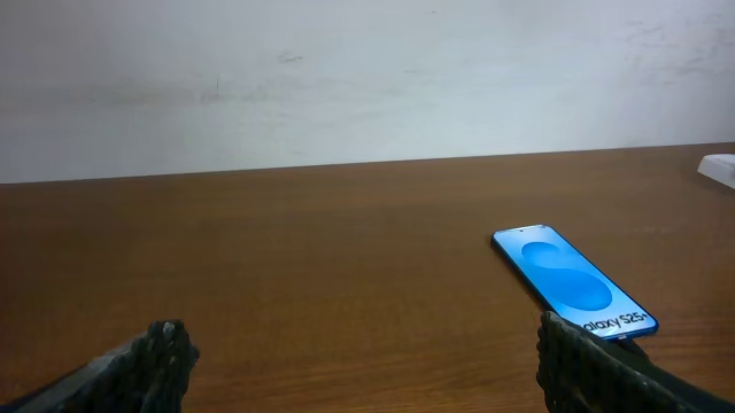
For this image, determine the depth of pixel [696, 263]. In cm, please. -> 38.2
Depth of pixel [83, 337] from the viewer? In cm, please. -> 31.1
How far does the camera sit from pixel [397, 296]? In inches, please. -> 13.7
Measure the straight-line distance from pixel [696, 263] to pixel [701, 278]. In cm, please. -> 2.7
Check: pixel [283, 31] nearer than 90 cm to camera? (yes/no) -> Yes
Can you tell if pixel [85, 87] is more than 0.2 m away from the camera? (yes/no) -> Yes
